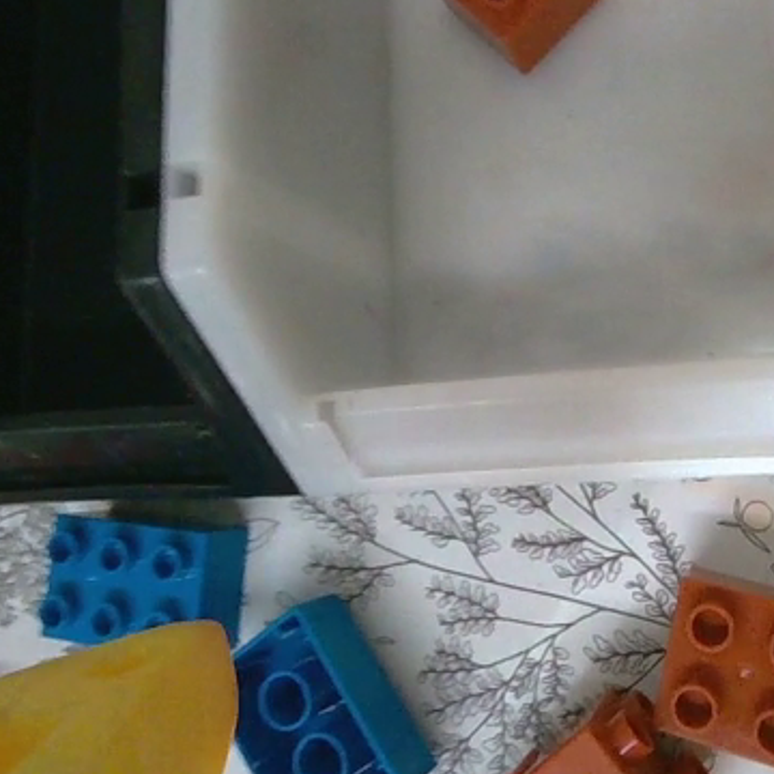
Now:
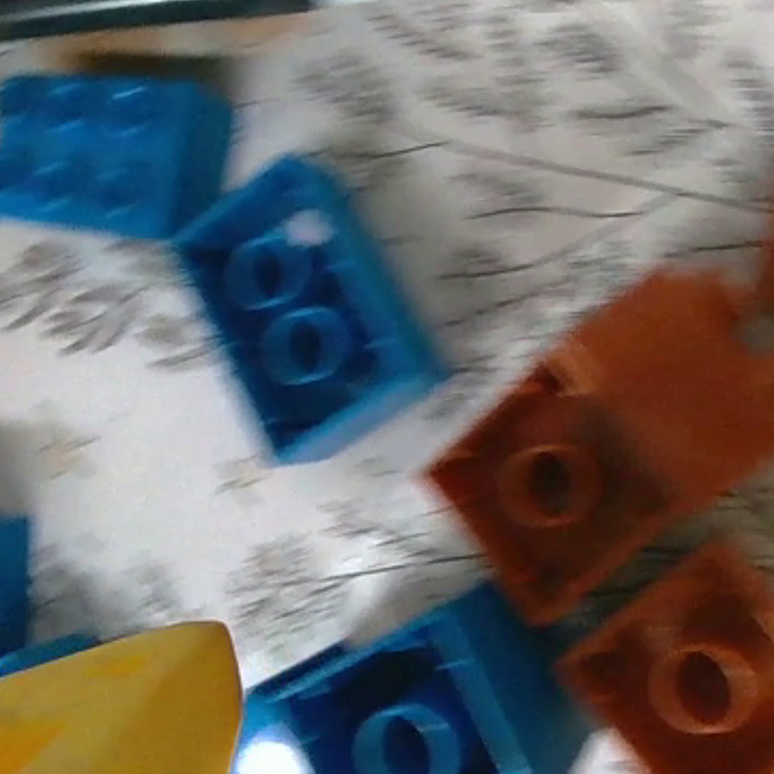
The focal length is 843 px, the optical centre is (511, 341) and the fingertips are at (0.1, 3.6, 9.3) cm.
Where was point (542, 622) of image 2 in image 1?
out of view
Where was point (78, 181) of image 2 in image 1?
[121, 619]
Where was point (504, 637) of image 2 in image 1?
out of view
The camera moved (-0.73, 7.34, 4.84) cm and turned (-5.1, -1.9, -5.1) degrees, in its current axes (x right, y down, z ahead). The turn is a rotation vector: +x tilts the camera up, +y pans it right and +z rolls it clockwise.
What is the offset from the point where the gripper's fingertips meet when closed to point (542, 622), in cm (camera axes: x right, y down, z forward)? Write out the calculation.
In image 1: out of view, so can't triangulate
Depth by eye ≈ 12.9 cm
Right of the camera = (x - centre x) × depth / focal length = (542 - 511) × 12.9 / 843 = 0.5 cm
Down from the camera = (y - centre y) × depth / focal length = (622 - 341) × 12.9 / 843 = 4.3 cm
From the fingertips = (right, down, depth) - fingertips = (0.5, 4.3, 12.9) - (0.1, 3.6, 9.3) = (0.4, 0.7, 3.6) cm
Is that point where the fingertips would close? no
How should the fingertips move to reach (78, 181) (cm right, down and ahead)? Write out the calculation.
In image 1: (121, 619)
Lens distortion: small
With the camera's turn undone = (121, 619) rotated by (5.1, 1.9, 5.1) degrees = (144, 502)
Shift in y = 502 - 181 = 321 px
Pixels from centre = 502 - 341 = 161 px
Depth = (focal length × move down - pixels from centre × move ahead) / shift = (843 × 7.34 - 161 × 4.84) / 321 = (6187.62 - 779.24) / 321 = 5408.38 / 321 = 16.8 cm
Right of the camera = (x - centre x) × depth / focal length = (78 - 511) × 16.8 / 843 = -8.6 cm
Down from the camera = (y - centre y) × depth / focal length = (181 - 341) × 16.8 / 843 = -3.2 cm
From the fingertips = (right, down, depth) - fingertips = (-8.6, -3.2, 16.8) - (0.1, 3.6, 9.3) = (-8.7, -6.8, 7.5) cm
Is that point where the fingertips would close? no
